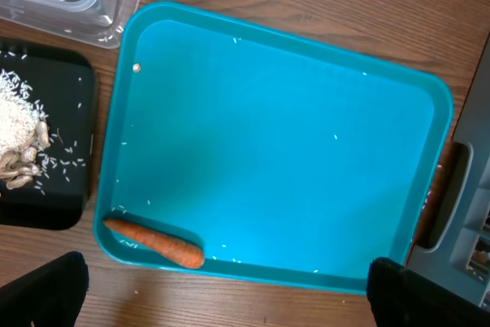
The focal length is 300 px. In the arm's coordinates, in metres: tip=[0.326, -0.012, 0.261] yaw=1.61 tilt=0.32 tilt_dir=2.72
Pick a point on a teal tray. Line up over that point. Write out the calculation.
Teal tray: pixel (277, 132)
Spot straight below the gripper: (195, 154)
Offset right in the picture: about 0.099 m
Offset up in the picture: about 0.026 m
Picture right, in the arm's axes = (cos(yaw), sin(yaw)) = (cos(1.61), sin(1.61)) = (-0.039, 0.999)
Picture up, in the arm's axes = (-sin(yaw), cos(yaw)) = (-0.999, -0.039)
Move = offset right * picture right + offset up * picture up = 0.099 * (-0.039, 0.999) + 0.026 * (-0.999, -0.039) = (-0.030, 0.098) m
New position = tip + move = (0.326, -0.012) + (-0.030, 0.098) = (0.296, 0.086) m
Length of the move = sqrt((-0.030)^2 + 0.098^2) = 0.102 m
Already lined up (within 0.02 m)? 0.102 >= 0.02, so no
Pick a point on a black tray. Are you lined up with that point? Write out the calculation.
Black tray: pixel (55, 69)
Spot straight below the gripper: (195, 154)
Offset right in the picture: about -0.149 m
Offset up in the picture: about 0.094 m
Picture right, in the arm's axes = (cos(yaw), sin(yaw)) = (cos(1.61), sin(1.61)) = (-0.039, 0.999)
Picture up, in the arm's axes = (-sin(yaw), cos(yaw)) = (-0.999, -0.039)
Move = offset right * picture right + offset up * picture up = -0.149 * (-0.039, 0.999) + 0.094 * (-0.999, -0.039) = (-0.088, -0.153) m
New position = tip + move = (0.326, -0.012) + (-0.088, -0.153) = (0.238, -0.165) m
Length of the move = sqrt((-0.088)^2 + (-0.153)^2) = 0.177 m
Lined up (within 0.02 m)? 0.177 >= 0.02, so no
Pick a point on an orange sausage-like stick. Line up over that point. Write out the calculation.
Orange sausage-like stick: pixel (182, 252)
Spot straight below the gripper: (195, 154)
Offset right in the picture: about -0.017 m
Offset up in the picture: about -0.114 m
Picture right, in the arm's axes = (cos(yaw), sin(yaw)) = (cos(1.61), sin(1.61)) = (-0.039, 0.999)
Picture up, in the arm's axes = (-sin(yaw), cos(yaw)) = (-0.999, -0.039)
Move = offset right * picture right + offset up * picture up = -0.017 * (-0.039, 0.999) + (-0.114) * (-0.999, -0.039) = (0.115, -0.013) m
New position = tip + move = (0.326, -0.012) + (0.115, -0.013) = (0.441, -0.025) m
Length of the move = sqrt(0.115^2 + (-0.013)^2) = 0.116 m
Already lined up (within 0.02 m)? 0.116 >= 0.02, so no
